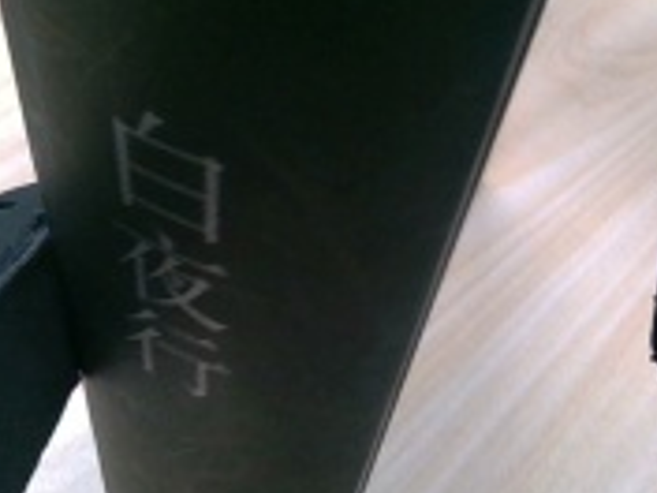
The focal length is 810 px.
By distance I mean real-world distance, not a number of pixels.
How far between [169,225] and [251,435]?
1.11 inches

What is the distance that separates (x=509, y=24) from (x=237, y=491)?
2.39 inches

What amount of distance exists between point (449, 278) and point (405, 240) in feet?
0.522

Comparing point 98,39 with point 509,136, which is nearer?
point 98,39

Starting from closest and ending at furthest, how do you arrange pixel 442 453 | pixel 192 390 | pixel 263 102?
pixel 263 102 < pixel 192 390 < pixel 442 453

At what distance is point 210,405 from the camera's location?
0.264 ft

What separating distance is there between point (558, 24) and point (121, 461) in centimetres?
26.4

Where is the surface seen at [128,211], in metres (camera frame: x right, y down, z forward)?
(-0.016, -0.003, 0.066)

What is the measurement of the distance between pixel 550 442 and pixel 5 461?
0.474ft

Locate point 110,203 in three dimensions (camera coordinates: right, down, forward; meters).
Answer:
(-0.018, -0.004, 0.066)

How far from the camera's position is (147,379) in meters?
0.082

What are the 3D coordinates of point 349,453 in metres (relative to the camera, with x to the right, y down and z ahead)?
(0.002, 0.022, 0.089)

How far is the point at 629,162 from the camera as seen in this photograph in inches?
10.34

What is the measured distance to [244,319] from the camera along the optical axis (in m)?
0.070

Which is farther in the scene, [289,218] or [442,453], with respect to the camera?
[442,453]

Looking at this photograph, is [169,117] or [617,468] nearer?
[169,117]

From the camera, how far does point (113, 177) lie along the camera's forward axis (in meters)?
0.064

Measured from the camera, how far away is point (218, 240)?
6.4 cm

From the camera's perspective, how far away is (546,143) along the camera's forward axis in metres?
0.263

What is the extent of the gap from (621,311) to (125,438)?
0.540 feet

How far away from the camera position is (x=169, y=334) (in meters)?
0.075

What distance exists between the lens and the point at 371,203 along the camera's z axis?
0.200ft

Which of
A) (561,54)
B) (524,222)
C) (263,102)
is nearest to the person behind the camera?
(263,102)
